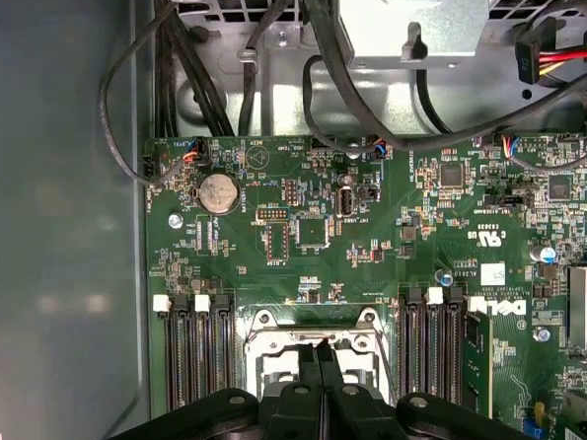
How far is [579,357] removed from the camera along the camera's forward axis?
205mm

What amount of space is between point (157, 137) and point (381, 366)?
0.174 m

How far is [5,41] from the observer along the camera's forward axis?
10.8 centimetres

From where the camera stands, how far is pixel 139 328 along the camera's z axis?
201mm

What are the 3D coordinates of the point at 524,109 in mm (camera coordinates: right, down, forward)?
(114, -55, 192)

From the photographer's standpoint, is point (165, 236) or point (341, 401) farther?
point (165, 236)

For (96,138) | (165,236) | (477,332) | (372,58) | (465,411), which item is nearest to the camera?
(465,411)

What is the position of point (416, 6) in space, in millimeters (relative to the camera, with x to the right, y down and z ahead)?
(39, -68, 124)

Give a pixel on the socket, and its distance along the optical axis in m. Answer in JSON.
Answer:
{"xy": [276, 337], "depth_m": 0.202}

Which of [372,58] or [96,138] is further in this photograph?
[96,138]

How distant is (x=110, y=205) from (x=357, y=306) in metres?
0.131

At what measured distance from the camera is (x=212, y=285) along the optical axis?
0.207 metres

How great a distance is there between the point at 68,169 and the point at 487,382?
0.197m

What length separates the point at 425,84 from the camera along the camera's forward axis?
0.207 metres

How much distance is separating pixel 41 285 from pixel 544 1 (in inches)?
9.91

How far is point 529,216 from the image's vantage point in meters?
0.206

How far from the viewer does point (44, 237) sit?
4.92 inches

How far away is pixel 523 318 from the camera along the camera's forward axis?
0.680 ft
